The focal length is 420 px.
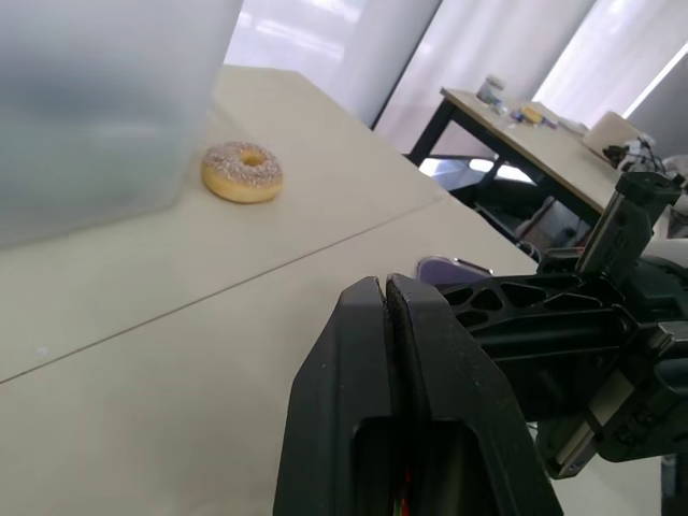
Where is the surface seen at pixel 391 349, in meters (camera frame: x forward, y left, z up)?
(0.070, -0.008, -0.015)

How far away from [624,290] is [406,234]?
0.421 meters

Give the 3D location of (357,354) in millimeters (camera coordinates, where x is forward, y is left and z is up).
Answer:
(67, -2, -15)

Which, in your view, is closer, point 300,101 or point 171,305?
point 171,305

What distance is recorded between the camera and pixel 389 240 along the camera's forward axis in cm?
51.2

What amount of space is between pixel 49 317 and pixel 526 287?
0.912 ft

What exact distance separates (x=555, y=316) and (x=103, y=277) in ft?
0.974

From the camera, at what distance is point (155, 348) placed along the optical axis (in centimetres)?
27.9

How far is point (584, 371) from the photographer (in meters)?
0.115

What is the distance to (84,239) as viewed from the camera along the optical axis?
12.47 inches

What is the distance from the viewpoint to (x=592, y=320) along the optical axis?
112mm

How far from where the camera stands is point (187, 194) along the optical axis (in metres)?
0.408

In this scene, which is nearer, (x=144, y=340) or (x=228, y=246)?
(x=144, y=340)

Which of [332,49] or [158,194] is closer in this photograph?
[158,194]

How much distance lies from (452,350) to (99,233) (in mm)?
335

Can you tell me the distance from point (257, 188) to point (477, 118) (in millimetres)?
1016

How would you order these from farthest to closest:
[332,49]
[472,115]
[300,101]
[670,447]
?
[472,115] > [332,49] > [300,101] > [670,447]

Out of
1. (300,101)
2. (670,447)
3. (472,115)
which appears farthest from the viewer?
(472,115)

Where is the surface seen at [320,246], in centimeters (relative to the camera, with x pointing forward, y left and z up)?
(44.3, 2.6, 1.1)

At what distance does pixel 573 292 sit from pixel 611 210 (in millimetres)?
26

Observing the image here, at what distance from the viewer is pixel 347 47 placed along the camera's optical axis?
1.021m

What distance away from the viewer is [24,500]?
195 millimetres

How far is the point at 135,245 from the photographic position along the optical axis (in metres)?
0.335
